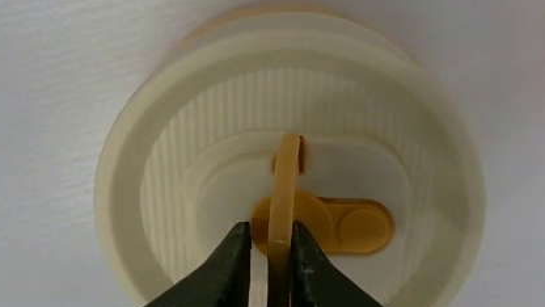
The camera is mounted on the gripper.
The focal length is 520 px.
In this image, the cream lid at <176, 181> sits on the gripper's left.
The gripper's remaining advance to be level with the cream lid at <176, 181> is 1 centimeter.
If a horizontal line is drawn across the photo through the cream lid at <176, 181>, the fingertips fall below it.
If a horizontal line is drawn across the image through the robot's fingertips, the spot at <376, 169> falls above it.
